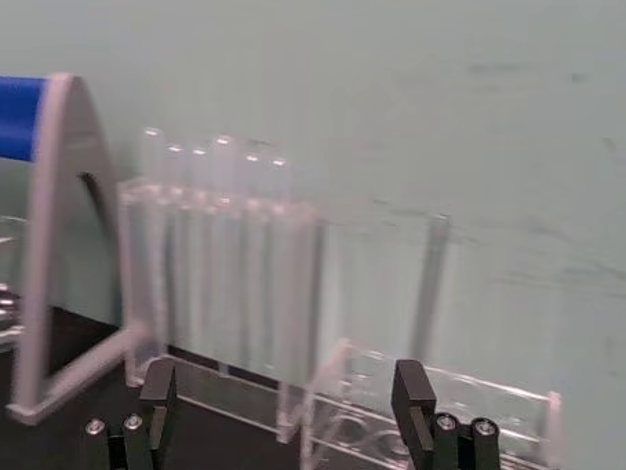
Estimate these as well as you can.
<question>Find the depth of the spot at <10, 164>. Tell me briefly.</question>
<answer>Measured from the camera, the spot at <10, 164> is 573 mm away.</answer>
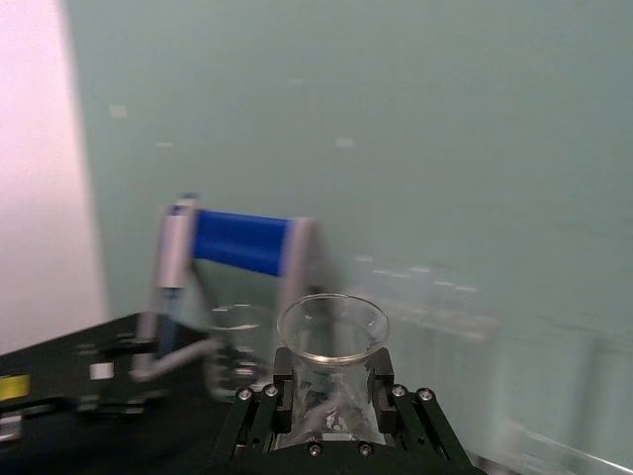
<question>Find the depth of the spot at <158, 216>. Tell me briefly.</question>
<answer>Measured from the camera, the spot at <158, 216> is 801 mm away.</answer>
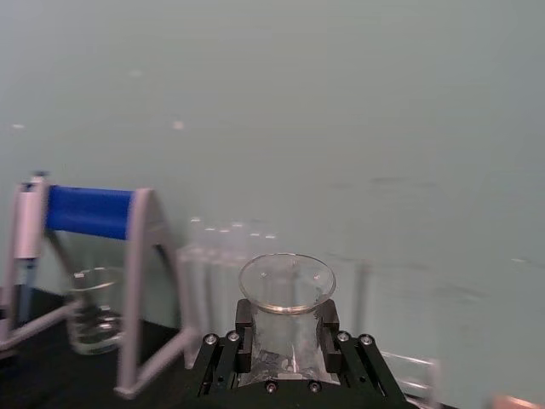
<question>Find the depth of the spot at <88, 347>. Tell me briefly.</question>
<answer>Measured from the camera, the spot at <88, 347> is 525 mm away.</answer>
